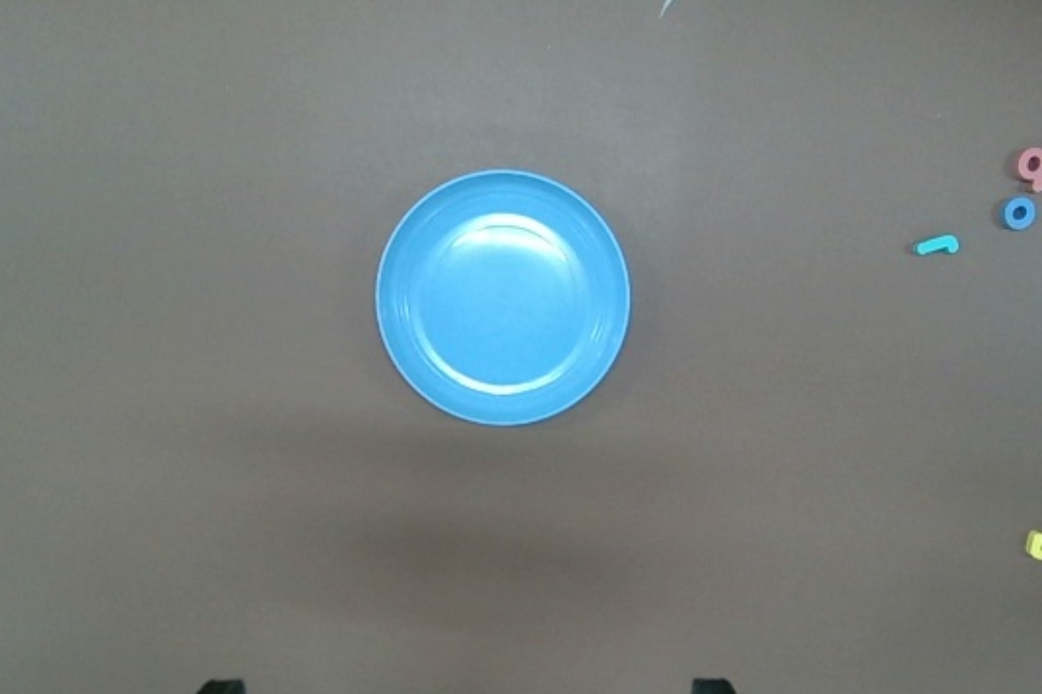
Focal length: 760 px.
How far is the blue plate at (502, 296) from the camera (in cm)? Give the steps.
Real size ≈ 19.8 cm
Edge pixels: (412, 207), (592, 387)
Size in pixels = √((592 - 412)² + (387 - 207)²) = 255 px
Distance from the camera = focal length · real size / size in pixels = 760 · 19.8 / 255 = 59.0 cm
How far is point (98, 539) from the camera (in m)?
0.64
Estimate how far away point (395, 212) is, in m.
0.60
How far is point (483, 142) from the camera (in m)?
0.59
